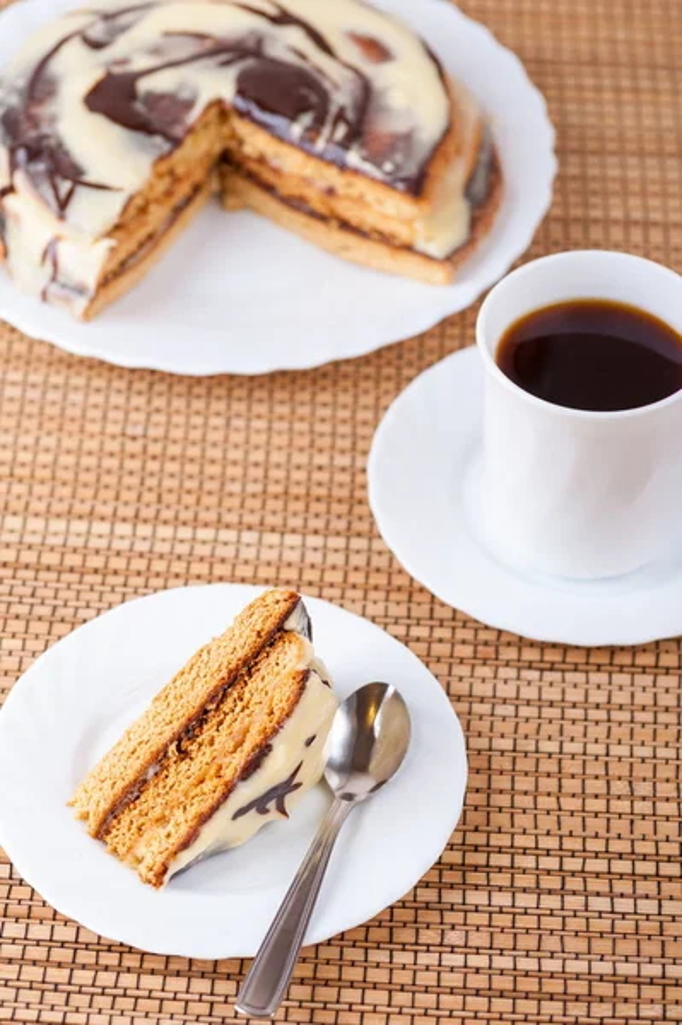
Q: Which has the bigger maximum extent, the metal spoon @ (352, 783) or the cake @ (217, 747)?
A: The metal spoon
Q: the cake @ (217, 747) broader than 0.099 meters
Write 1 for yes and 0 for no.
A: 0
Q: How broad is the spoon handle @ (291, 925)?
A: Approximately 0.011 meters
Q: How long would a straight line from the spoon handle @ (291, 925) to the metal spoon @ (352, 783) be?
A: Approximately 0.061 meters
